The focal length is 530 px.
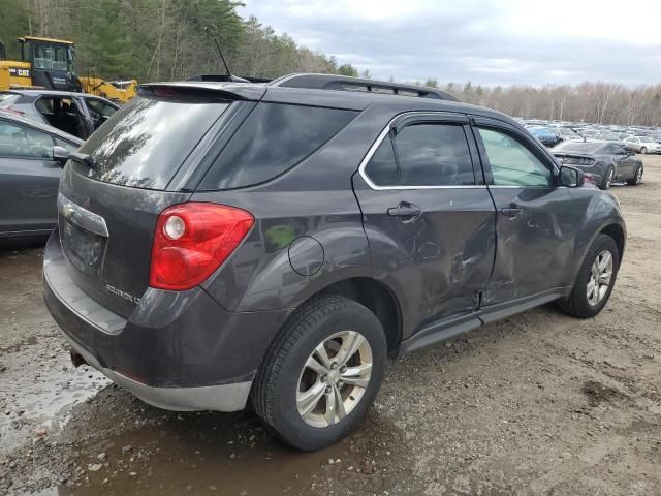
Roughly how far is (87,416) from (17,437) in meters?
0.34

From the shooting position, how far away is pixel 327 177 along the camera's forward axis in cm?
258

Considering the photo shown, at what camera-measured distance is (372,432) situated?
9.62ft

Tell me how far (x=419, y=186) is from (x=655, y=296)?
407 centimetres

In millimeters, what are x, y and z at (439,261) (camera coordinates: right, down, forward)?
(623, 80, 3049)

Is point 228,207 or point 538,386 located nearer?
point 228,207

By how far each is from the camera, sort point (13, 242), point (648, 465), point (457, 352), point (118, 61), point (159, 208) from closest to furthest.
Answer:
point (159, 208) → point (648, 465) → point (457, 352) → point (13, 242) → point (118, 61)

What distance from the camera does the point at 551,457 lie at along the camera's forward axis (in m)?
2.80

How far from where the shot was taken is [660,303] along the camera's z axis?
5.45 meters

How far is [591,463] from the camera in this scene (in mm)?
2775

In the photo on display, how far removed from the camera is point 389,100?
2988mm

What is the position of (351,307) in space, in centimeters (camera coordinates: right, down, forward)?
(10, 29, 263)

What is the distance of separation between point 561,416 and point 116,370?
252 centimetres

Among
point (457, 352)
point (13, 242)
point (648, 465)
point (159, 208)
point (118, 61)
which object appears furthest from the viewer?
point (118, 61)

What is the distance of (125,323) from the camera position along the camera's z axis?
232 cm

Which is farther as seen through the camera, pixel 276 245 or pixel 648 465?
pixel 648 465

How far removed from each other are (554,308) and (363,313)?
114 inches

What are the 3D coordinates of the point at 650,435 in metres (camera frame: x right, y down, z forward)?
(1.84, 1.08, 3.06)

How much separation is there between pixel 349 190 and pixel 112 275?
3.87 feet

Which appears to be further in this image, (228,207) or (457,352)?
(457,352)

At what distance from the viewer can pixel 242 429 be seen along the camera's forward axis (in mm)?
2887

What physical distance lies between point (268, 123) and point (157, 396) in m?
1.30

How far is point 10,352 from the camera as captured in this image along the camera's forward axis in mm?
3650
